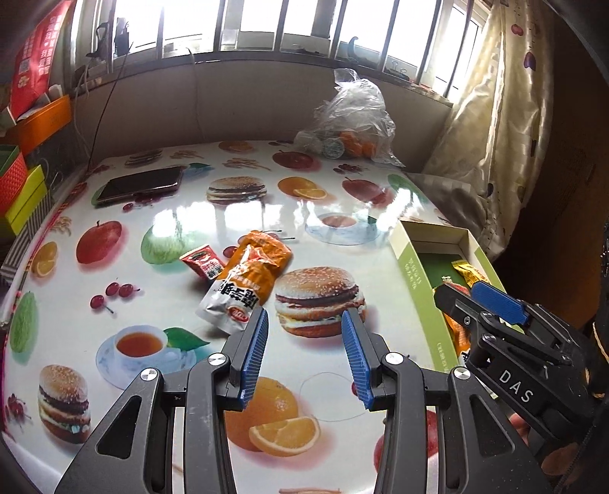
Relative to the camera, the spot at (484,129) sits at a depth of 50.2 cm.
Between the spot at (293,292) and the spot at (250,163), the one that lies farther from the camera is the spot at (250,163).
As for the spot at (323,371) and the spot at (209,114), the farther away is the spot at (209,114).
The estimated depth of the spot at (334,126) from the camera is 42.7 cm.
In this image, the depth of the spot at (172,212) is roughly 28.8 cm.
